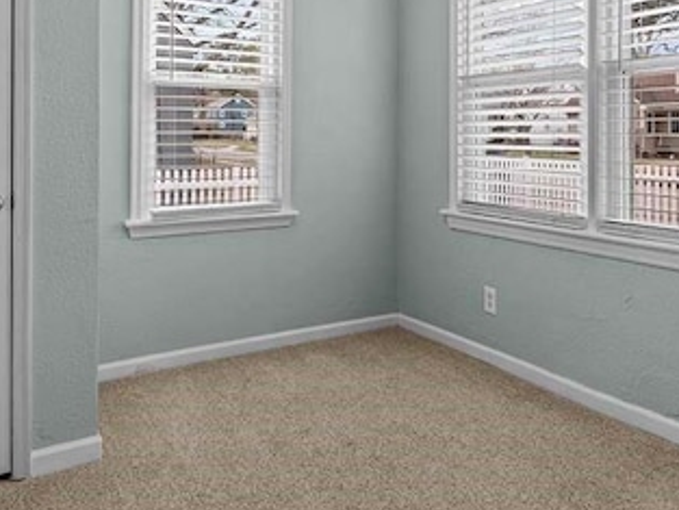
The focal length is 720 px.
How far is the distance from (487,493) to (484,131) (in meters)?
1.87

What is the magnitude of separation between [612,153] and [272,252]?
176 cm

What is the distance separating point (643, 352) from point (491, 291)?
85cm

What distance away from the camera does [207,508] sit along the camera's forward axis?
7.62ft

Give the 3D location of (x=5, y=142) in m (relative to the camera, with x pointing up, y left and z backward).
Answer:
(0.37, 1.10, -2.26)

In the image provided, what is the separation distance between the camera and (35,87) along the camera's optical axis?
2.29 meters

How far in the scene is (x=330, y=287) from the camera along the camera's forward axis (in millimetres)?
4110

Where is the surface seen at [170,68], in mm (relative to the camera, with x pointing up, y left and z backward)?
(908, 824, -3343)

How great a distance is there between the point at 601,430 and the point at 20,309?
224cm

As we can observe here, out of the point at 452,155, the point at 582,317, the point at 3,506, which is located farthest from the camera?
the point at 452,155

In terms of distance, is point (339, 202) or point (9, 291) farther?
point (339, 202)

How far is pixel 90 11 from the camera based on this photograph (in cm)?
237

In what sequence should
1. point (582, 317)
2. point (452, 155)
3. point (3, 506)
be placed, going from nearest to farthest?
point (3, 506), point (582, 317), point (452, 155)

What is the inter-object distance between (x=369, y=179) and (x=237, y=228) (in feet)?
2.94

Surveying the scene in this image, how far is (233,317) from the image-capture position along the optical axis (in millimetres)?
3772

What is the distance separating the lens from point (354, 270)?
13.7ft

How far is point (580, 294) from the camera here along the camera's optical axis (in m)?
3.23

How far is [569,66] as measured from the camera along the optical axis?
3.18 m

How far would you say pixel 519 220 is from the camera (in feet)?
11.5

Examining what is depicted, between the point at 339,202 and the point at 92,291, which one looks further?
the point at 339,202

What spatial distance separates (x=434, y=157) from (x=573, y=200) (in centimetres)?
94

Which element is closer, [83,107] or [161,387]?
[83,107]

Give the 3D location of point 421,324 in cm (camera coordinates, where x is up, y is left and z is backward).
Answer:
(-37, -46, -418)
